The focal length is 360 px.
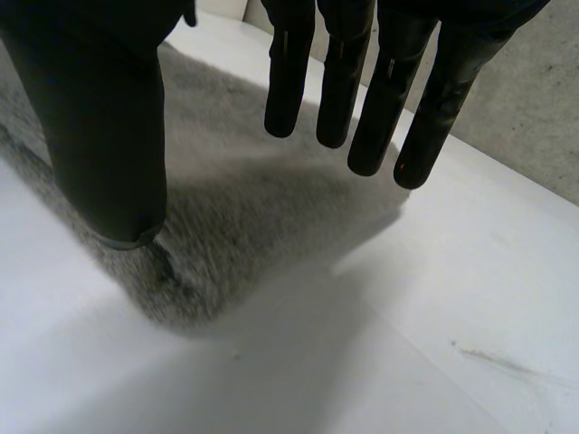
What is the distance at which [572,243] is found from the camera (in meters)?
0.37

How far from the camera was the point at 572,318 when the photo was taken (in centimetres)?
24.2

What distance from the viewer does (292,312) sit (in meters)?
0.16

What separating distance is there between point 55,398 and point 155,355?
0.03 metres

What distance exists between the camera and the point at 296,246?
20.1 centimetres

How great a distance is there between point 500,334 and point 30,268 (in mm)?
235

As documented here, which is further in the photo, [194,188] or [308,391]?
[194,188]

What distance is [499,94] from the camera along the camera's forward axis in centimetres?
58.6

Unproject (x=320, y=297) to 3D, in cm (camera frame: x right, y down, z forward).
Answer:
(1.7, 4.1, 17.6)

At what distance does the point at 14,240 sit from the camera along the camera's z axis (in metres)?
0.14

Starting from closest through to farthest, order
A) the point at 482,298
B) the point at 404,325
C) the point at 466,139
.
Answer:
the point at 404,325 → the point at 482,298 → the point at 466,139

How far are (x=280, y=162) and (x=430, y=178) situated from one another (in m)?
0.18

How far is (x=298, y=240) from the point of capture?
0.21 meters

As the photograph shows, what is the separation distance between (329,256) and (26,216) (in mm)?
149

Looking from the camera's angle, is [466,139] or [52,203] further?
[466,139]

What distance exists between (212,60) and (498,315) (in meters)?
0.42

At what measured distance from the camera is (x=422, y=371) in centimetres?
16.0

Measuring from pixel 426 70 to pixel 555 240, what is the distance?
41.3cm

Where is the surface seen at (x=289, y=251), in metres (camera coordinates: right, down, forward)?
(0.001, 0.021, 0.195)

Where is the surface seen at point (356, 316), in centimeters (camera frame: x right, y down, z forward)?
(3.5, 5.0, 17.4)

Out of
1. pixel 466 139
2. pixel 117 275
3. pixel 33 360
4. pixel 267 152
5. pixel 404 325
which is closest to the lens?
pixel 33 360

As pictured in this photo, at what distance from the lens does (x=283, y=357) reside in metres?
0.14

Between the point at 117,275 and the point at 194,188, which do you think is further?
the point at 194,188
